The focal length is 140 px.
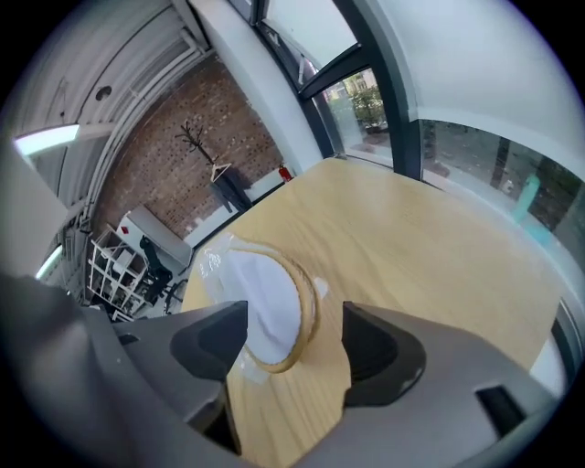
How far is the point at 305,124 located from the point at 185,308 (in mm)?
1493

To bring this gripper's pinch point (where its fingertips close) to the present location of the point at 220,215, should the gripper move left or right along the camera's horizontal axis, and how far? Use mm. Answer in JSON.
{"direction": "left", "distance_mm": 1420}

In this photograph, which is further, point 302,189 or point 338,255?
point 302,189

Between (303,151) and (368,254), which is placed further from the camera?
(303,151)

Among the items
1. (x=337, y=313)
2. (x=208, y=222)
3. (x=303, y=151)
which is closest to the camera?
(x=337, y=313)

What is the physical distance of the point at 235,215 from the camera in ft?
8.48

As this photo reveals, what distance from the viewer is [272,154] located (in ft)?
6.99

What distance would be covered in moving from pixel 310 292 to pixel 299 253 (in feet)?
0.23

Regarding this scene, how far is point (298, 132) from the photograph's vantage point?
109.7cm

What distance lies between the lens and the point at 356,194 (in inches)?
9.90

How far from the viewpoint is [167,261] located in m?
2.07

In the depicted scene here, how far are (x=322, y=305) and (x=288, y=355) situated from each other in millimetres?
68

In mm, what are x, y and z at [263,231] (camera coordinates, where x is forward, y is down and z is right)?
(326, -10, -72)

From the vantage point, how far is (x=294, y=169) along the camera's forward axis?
180.7cm

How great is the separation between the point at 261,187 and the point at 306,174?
216.2cm

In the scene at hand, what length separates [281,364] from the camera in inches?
4.74

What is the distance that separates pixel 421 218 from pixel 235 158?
99.15 inches

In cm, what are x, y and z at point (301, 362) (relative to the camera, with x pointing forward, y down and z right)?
(11.8, 13.6, 0.8)

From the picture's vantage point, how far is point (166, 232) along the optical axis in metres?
2.19

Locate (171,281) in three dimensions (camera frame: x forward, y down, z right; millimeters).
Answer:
(2103, 904, -2391)

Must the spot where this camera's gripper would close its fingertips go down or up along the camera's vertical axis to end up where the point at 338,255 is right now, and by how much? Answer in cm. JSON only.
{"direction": "up", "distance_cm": 2.5}

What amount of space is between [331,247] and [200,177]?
2.66 metres

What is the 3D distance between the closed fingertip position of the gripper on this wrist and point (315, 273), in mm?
87

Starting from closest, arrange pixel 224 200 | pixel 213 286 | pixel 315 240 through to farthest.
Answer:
1. pixel 315 240
2. pixel 213 286
3. pixel 224 200

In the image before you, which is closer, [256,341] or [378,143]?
[256,341]

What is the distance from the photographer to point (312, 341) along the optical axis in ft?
0.42

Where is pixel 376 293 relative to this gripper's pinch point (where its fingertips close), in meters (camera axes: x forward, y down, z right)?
(0.024, 0.010, 0.096)
